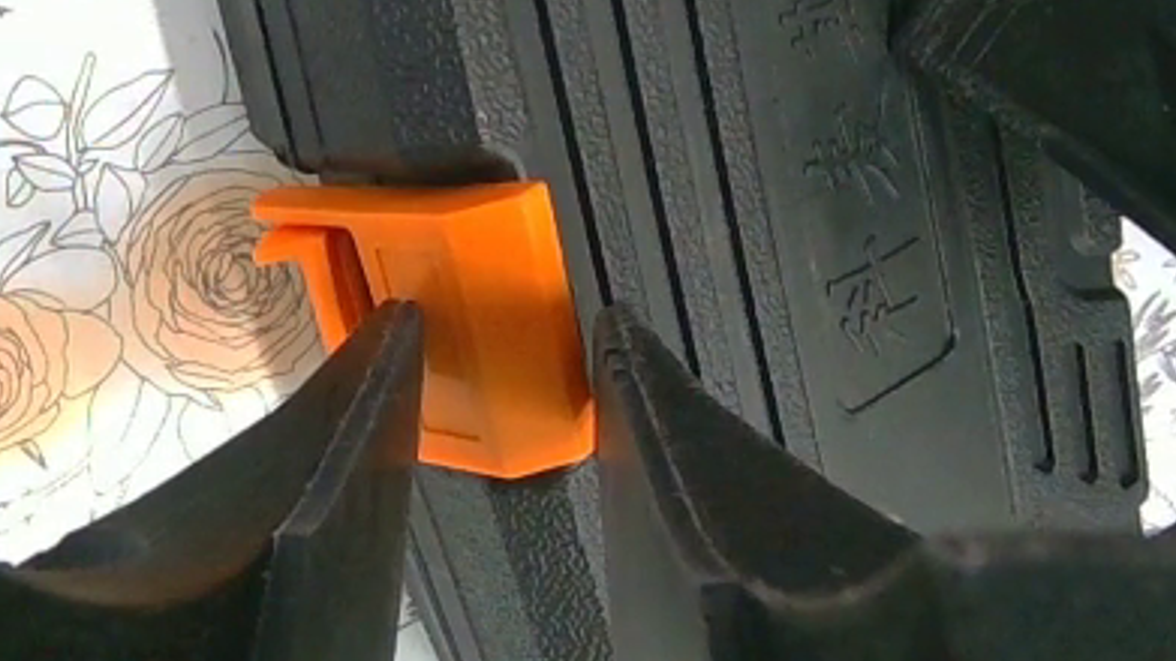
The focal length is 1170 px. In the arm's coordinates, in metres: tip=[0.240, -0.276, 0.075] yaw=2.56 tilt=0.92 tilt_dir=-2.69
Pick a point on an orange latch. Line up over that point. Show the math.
Orange latch: pixel (470, 253)
Going straight down, the gripper lands at: (504, 328)
Error right in the image ~ -0.009 m
Error up in the image ~ 0.012 m
Image right, in the arm's axes = (cos(yaw), sin(yaw)) = (cos(2.56), sin(2.56)) = (-0.836, 0.549)
Image up, in the arm's axes = (-sin(yaw), cos(yaw)) = (-0.549, -0.836)
Move = error right * image right + error up * image up = -0.009 * (-0.836, 0.549) + 0.012 * (-0.549, -0.836) = (0.001, -0.015) m
Target = tip + move = (0.240, -0.276) + (0.001, -0.015) = (0.241, -0.291) m
Length of the move = sqrt(0.001**2 + (-0.015)**2) = 0.015 m
Lined up already (within 0.02 m)? 0.015 < 0.02, so yes
